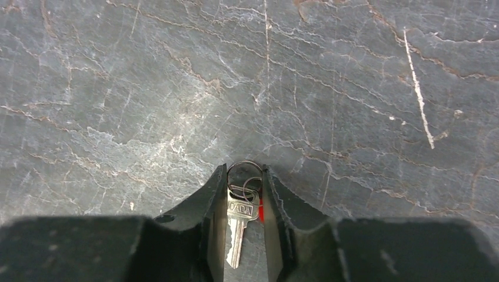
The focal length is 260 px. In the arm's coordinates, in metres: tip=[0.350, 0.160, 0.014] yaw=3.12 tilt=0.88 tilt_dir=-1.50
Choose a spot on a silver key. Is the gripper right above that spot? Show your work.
Silver key: at (241, 210)
Where the gripper would land: (246, 169)
Offset right in the picture ≈ -0.002 m
Offset up in the picture ≈ -0.025 m
Picture right, in the arm's axes = (cos(yaw), sin(yaw)) = (cos(3.12), sin(3.12)) = (-1.000, 0.022)
Picture up, in the arm's axes = (-sin(yaw), cos(yaw)) = (-0.022, -1.000)
Move = offset right · picture right + offset up · picture up = -0.002 · (-1.000, 0.022) + (-0.025) · (-0.022, -1.000) = (0.003, 0.025) m
Target = tip + move = (0.350, 0.160) + (0.003, 0.025) = (0.353, 0.185) m
Length of the move = √(0.003² + 0.025²) = 0.025 m
Lined up (within 0.02 m)? 0.025 ≥ 0.02, so no
